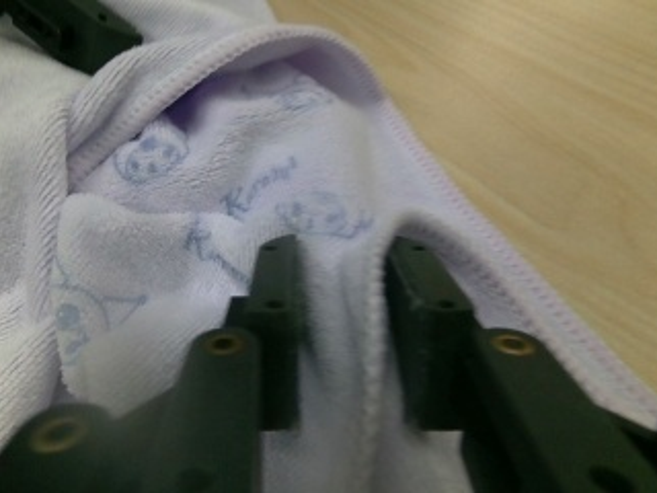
How much distance separates the camera from the surface at (460,403)? In millimeters, please. 77 millimeters.
The surface at (421,157) is how far from the camera? In millimeters, please. 141 millimeters.
Compute the depth of the surface at (130,134) in camera coordinates. In millimeters, please. 124 millimeters.
Tell me the distance from the viewpoint to the surface at (362,469). In millimeters, please. 84 millimeters.
Quick one: depth of the surface at (360,167)? In millimeters, please. 118 millimeters.
